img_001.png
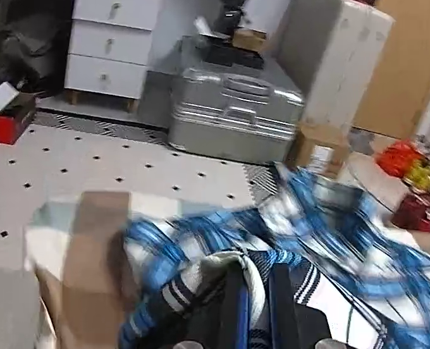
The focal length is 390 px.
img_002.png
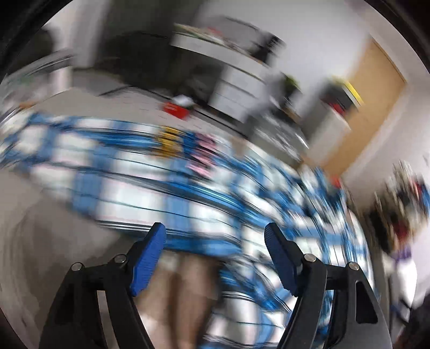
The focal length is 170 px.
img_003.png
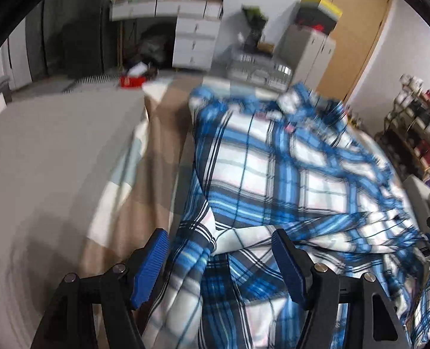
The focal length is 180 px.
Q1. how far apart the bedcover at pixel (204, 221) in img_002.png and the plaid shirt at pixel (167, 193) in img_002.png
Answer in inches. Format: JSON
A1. {"value_in": 1.7}

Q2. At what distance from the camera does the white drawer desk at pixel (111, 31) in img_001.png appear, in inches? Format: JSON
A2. {"value_in": 44.7}

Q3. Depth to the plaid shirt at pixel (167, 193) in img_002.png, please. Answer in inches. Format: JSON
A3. {"value_in": 5.7}

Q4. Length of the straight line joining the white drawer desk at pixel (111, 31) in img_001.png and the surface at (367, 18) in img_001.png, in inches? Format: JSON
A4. {"value_in": 32.2}

